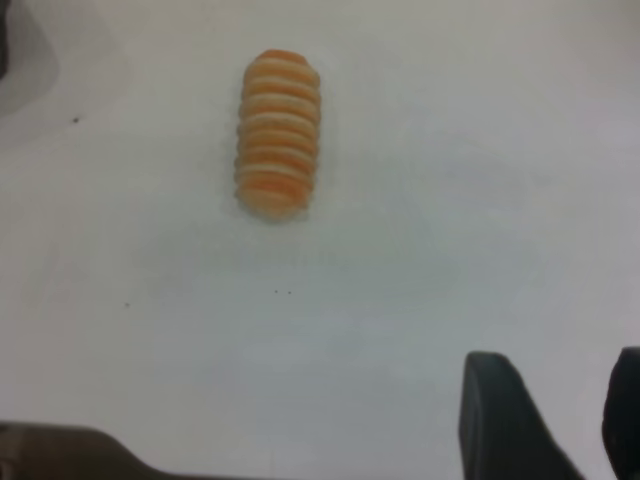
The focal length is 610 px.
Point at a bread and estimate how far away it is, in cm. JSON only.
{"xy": [276, 159], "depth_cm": 44.1}
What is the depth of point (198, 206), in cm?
47.2
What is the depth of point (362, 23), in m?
0.556
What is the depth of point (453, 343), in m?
0.425
